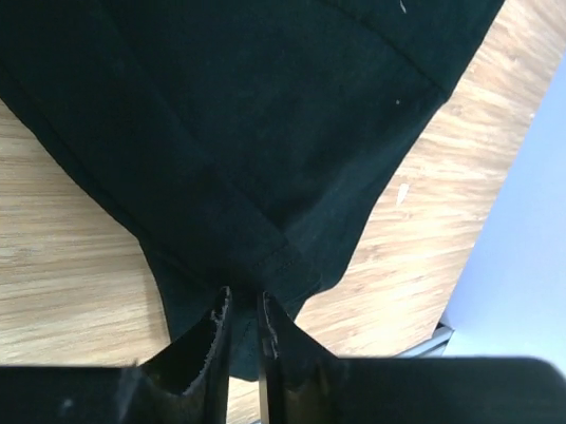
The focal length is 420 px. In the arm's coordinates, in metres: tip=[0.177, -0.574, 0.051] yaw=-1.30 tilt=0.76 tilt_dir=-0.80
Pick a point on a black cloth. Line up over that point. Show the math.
Black cloth: at (241, 129)
Going straight down, the gripper lands at: (222, 285)
Gap right in the image ≈ 0.018 m
Gap up in the image ≈ 0.054 m
Image right, in the arm's axes = (cos(yaw), sin(yaw)) = (cos(-1.30), sin(-1.30)) = (0.267, -0.964)
Image up, in the arm's axes = (-sin(yaw), cos(yaw)) = (0.964, 0.267)
Move = gap right × image right + gap up × image up = 0.018 × (0.267, -0.964) + 0.054 × (0.964, 0.267) = (0.057, -0.003) m
Goal = tip + move = (0.177, -0.574) + (0.057, -0.003) = (0.234, -0.577) m
Distance to move = √(0.057² + (-0.003)²) = 0.057 m
Lined up before moving (within 0.02 m)? 0.057 ≥ 0.02, so no
